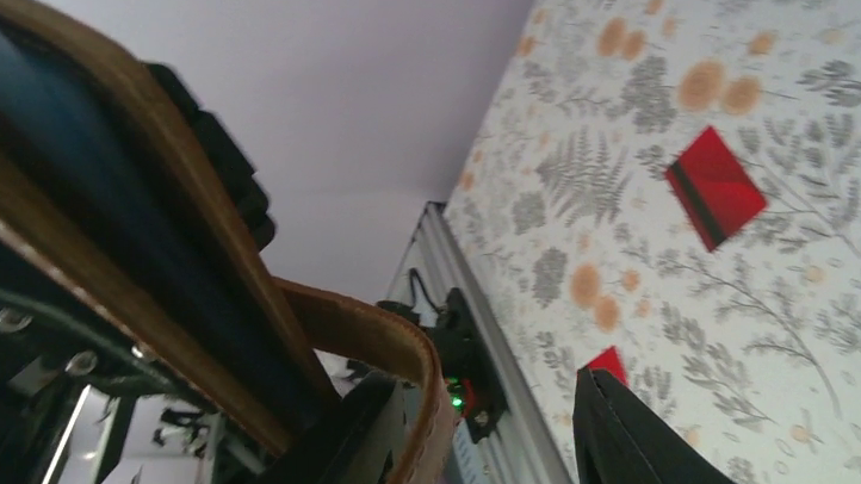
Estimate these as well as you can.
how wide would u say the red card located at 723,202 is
4.9 cm
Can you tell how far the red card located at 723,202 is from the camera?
35.9 cm
